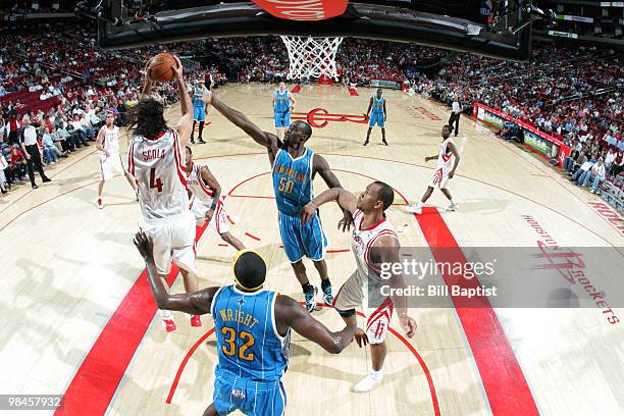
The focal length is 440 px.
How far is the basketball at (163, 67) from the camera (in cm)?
354.1
